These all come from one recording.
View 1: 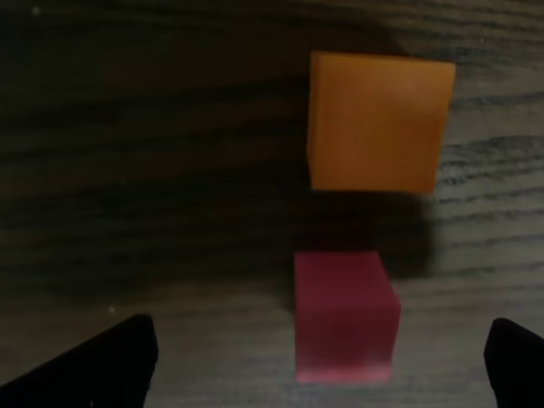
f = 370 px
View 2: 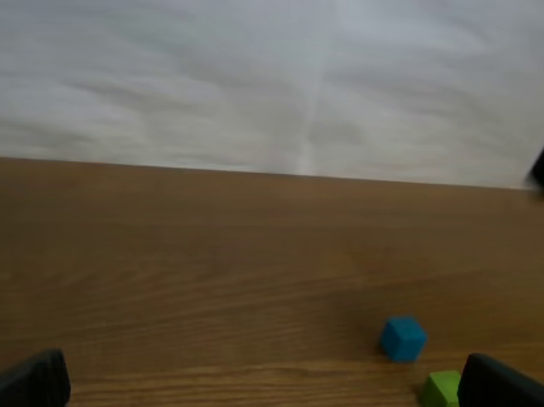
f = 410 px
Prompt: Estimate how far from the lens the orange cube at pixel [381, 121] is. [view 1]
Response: 7.0 cm

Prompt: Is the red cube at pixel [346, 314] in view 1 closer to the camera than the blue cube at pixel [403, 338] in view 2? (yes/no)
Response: yes

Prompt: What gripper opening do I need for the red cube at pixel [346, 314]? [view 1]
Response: 2.5 cm

